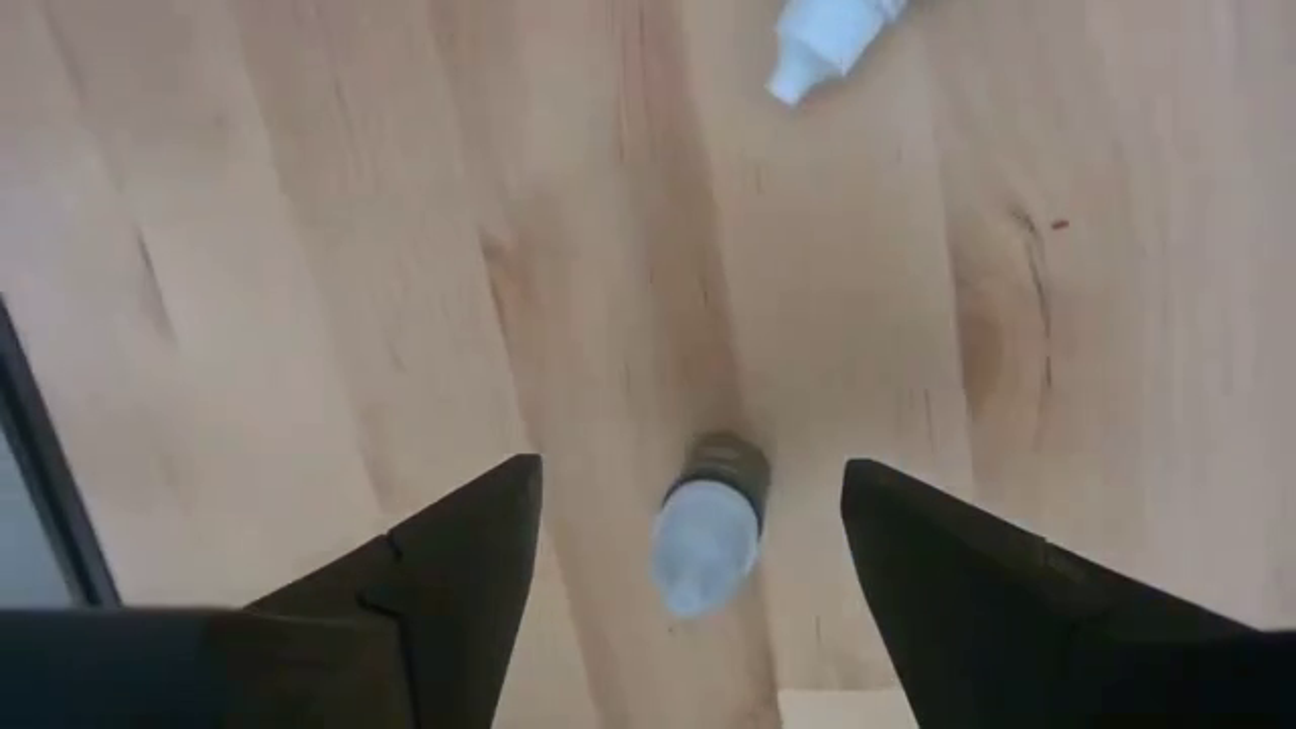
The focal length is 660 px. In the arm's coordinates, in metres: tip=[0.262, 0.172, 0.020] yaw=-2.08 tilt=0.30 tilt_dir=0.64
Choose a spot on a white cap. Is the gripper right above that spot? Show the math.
White cap: pixel (709, 525)
Going straight down, the gripper lands at: (733, 423)
Offset right in the picture ≈ 0.000 m
Offset up in the picture ≈ -0.009 m
Picture right, in the arm's axes = (cos(yaw), sin(yaw)) = (cos(-2.08), sin(-2.08)) = (-0.487, -0.873)
Picture up, in the arm's axes = (-sin(yaw), cos(yaw)) = (0.873, -0.487)
Move = offset right · picture right + offset up · picture up = 0.000 · (-0.487, -0.873) + (-0.009) · (0.873, -0.487) = (-0.008, 0.004) m
Goal = tip + move = (0.262, 0.172) + (-0.008, 0.004) = (0.254, 0.176) m
Length of the move = √((-0.008)² + 0.004²) = 0.009 m
Lined up (within 0.02 m)? 0.009 < 0.02, so yes
